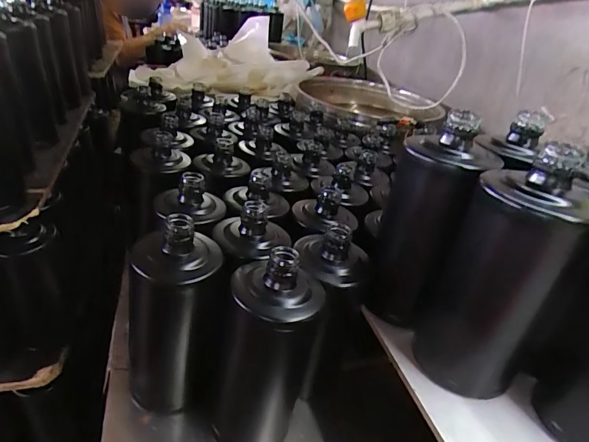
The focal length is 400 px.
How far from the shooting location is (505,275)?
12.21 inches

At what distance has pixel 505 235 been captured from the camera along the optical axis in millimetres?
299

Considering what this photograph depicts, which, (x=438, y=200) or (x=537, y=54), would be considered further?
(x=537, y=54)

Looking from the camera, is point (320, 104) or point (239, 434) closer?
point (239, 434)

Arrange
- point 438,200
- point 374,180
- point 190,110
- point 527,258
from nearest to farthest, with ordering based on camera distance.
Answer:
point 527,258
point 438,200
point 374,180
point 190,110

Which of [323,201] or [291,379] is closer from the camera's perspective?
[291,379]

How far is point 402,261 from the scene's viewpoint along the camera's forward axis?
0.385 metres

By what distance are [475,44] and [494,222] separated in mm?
690

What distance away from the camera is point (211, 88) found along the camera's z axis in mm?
1003

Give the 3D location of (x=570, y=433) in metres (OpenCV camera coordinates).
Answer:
(0.206, 0.160, 0.321)

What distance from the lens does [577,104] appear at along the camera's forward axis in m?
0.681

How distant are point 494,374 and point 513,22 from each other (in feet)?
2.364

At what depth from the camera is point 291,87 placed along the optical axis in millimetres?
944

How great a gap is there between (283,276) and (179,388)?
17.3 cm

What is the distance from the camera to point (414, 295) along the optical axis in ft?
1.264

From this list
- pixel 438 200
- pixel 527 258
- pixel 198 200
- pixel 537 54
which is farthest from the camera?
pixel 537 54

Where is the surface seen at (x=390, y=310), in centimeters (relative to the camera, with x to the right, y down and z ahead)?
(9.3, 8.8, 40.0)

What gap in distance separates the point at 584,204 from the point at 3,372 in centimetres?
62.7

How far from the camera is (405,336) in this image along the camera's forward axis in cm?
38.7

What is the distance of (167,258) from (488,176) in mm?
257

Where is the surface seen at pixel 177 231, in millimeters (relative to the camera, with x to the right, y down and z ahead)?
(-98, 8, 321)

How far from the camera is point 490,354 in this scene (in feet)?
1.079

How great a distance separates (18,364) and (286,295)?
41.5cm
